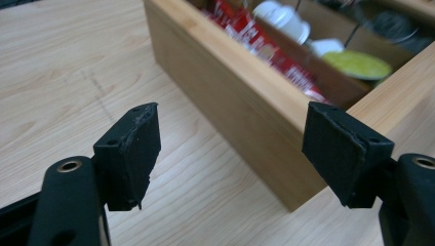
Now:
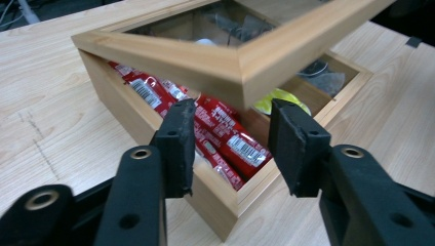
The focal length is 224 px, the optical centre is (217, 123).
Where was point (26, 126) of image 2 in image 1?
[88, 83]
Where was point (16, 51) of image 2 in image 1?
[77, 14]
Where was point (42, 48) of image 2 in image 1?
[99, 11]
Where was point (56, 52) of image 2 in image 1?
[112, 16]
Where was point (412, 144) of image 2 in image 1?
out of view
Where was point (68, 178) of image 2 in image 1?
hidden
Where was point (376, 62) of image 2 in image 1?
out of view
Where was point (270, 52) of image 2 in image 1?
out of view
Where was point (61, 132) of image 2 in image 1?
[121, 91]
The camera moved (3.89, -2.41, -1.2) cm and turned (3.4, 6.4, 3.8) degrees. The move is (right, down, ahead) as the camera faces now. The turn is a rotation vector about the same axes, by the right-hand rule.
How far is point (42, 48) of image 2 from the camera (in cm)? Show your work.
Same point in image 1: (99, 11)
Lens distortion: small
Corrected for the turn = (99, 11) rotated by (-3.4, -6.4, -3.8) degrees = (62, 29)
Shift in x = 62 - 42 = 20 px
Pixels from centre = 62 - 217 = -155 px
Depth = (focal length * move right - pixels from centre * move ahead) / shift = (224 * 3.89 - (-155) * (-1.2)) / 20 = (871.36 - 186) / 20 = 685.36 / 20 = 34.3 cm
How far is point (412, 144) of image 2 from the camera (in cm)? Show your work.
Same point in image 1: out of view, so can't triangulate
Depth: about 28.8 cm
